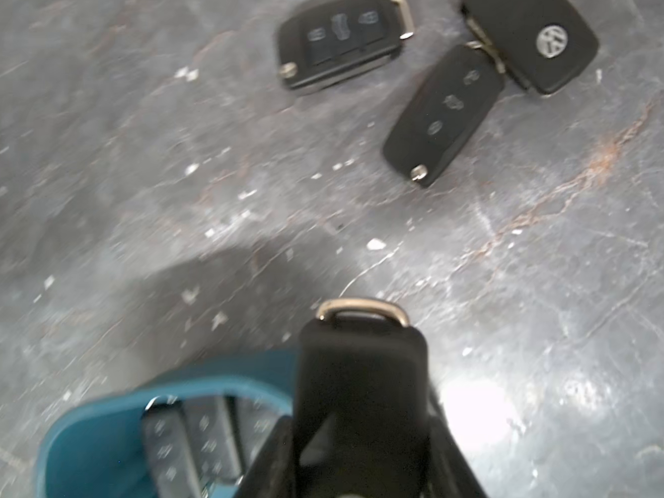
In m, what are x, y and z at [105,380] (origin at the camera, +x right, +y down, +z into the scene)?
(-0.155, 0.085, 0.255)

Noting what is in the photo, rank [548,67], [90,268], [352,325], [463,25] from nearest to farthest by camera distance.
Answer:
[352,325] < [548,67] < [463,25] < [90,268]

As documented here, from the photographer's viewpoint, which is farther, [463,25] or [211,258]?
[211,258]

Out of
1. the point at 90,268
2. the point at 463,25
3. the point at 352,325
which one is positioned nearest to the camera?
the point at 352,325

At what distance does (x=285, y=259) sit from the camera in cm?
20.4

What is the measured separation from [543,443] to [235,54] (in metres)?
0.265

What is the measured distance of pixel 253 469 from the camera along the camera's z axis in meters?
0.077

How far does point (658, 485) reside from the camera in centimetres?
16.3

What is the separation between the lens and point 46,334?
26.3 cm

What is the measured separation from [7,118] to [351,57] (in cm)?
24.1

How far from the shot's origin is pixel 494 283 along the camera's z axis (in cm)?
17.3

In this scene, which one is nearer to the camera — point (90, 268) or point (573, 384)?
point (573, 384)

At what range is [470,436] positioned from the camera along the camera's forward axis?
0.187 m

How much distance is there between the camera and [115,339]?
247 millimetres

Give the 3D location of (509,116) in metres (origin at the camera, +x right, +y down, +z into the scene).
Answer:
(0.090, -0.062, 0.160)

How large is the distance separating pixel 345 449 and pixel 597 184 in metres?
0.164

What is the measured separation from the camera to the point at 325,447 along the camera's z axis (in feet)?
0.274

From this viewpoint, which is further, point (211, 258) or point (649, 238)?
point (211, 258)

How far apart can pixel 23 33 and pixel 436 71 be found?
264mm

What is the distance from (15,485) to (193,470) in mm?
183

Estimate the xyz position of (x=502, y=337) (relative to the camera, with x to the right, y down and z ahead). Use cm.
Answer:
(9.2, 4.4, 17.5)

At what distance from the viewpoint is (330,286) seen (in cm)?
19.9

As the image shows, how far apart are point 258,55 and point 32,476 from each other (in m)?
0.336
